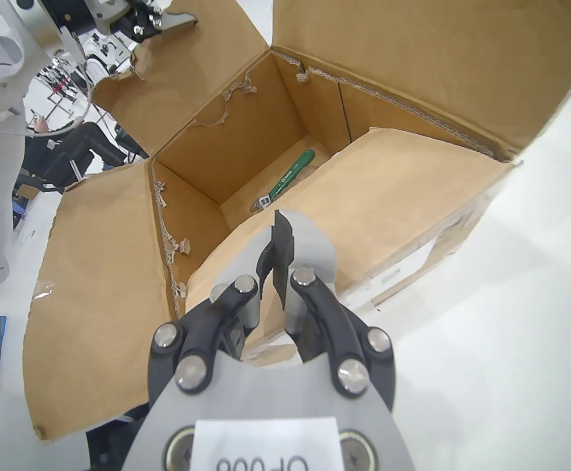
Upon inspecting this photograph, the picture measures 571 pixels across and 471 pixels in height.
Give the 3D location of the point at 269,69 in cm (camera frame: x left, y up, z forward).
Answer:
(1.6, 22.1, 30.0)

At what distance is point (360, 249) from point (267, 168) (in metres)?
0.315

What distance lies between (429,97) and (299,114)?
0.247m

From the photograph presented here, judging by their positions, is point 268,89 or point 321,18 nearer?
point 321,18

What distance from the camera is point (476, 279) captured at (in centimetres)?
21.0

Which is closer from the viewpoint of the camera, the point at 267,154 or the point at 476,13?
the point at 476,13

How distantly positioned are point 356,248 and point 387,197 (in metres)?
0.043

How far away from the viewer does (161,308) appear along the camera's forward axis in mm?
160

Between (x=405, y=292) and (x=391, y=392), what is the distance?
217 mm

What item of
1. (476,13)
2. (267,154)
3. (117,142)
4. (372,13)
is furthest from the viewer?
(117,142)

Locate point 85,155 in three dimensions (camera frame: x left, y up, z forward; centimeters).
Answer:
(153.1, 53.9, 161.3)

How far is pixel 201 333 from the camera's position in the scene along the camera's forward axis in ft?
0.213

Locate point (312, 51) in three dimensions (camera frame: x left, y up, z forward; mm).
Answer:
(-34, 178, 215)

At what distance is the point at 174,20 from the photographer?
0.807 ft

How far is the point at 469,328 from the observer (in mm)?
198

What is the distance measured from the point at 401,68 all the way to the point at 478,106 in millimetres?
62

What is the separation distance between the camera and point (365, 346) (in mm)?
64

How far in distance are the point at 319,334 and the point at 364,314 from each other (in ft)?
0.679

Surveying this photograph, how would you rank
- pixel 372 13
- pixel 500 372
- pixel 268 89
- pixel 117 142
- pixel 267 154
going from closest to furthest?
pixel 372 13 < pixel 500 372 < pixel 268 89 < pixel 267 154 < pixel 117 142

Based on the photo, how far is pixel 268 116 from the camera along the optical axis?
347mm

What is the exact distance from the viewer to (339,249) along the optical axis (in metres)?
0.140

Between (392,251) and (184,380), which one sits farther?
(392,251)

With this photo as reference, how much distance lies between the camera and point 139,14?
0.225 meters
